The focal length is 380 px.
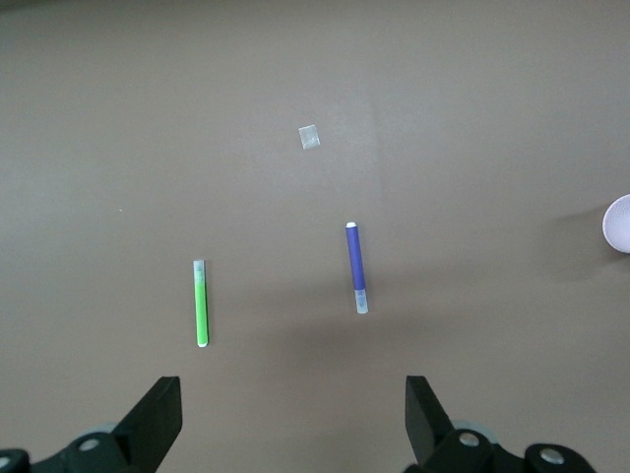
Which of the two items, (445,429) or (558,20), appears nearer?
(445,429)

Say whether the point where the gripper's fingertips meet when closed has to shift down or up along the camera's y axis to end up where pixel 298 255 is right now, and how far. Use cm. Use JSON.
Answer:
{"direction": "up", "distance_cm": 4.1}

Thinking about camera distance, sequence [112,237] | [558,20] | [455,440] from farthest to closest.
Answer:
[112,237] → [558,20] → [455,440]

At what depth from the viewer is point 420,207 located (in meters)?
0.536

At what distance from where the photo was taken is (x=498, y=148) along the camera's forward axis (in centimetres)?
51.8

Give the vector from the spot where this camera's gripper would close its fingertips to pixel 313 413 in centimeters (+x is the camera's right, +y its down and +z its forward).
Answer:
(0.3, 20.1, 41.7)

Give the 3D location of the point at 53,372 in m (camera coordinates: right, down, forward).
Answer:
(-0.427, 0.213, 0.611)

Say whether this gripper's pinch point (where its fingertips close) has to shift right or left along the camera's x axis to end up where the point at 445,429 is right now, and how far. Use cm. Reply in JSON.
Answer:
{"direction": "right", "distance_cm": 4.9}

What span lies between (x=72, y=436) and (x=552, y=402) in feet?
2.467

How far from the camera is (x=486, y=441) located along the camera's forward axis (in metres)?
0.104

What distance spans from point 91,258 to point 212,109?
0.295 meters

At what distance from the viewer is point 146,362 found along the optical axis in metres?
0.595

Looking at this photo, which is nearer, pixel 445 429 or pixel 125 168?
pixel 445 429

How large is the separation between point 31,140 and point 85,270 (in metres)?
0.211

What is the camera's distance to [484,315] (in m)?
0.544

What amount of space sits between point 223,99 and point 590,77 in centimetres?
49.5

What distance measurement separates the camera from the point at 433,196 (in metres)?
0.532

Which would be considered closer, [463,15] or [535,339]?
[463,15]

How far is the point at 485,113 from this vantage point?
0.515 m

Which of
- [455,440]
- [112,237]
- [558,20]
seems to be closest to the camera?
[455,440]

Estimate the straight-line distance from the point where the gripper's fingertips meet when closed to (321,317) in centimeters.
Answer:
40.4

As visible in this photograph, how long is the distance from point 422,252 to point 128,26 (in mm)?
530

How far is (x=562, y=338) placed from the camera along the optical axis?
538 mm

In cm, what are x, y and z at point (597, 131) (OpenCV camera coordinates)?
(37.3, -14.6, 50.5)

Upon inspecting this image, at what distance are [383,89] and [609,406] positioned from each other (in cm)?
55.4

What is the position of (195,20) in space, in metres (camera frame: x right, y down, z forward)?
(-0.173, -0.310, 0.532)

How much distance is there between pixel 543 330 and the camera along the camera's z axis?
53.9 centimetres
